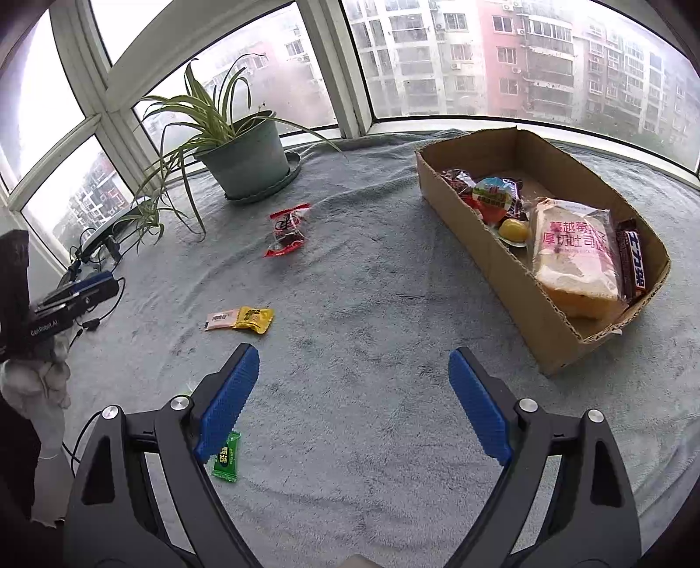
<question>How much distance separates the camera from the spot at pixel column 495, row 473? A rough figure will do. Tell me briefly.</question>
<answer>Estimated at 12 centimeters.</answer>
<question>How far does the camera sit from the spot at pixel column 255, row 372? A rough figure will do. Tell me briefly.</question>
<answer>10 centimeters, roughly.</answer>
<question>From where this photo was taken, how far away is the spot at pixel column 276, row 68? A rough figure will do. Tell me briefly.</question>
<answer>I'd estimate 39 centimeters.</answer>
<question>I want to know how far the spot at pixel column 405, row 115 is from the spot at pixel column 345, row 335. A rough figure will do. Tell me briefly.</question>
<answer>41 centimeters or so.</answer>
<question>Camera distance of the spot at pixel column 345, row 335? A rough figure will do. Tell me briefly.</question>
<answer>22 centimeters from the camera.</answer>
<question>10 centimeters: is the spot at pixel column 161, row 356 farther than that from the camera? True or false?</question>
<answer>True.</answer>
